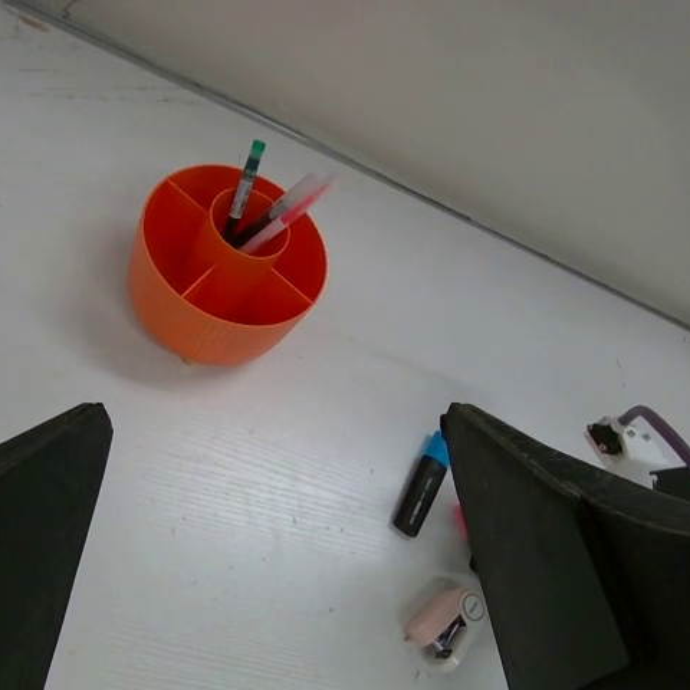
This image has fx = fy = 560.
Is the organiser seen at <216, 302> situated farther than 20 centimetres from the tips of the gripper's fingers, straight-line? Reply YES or NO.
YES

To reach the blue-capped highlighter seen at <433, 463>, which way would the organiser seen at <216, 302> need to slide across the image, right or left?
right

Where is the organiser seen at <216, 302> vertically in the frame compared to the blue-capped highlighter seen at <433, 463>, up or down?
up

Is 6.7 centimetres of forward travel enough to carry the fingertips beyond the point where they line up with the blue-capped highlighter seen at <433, 463>? Reply YES or NO.
NO

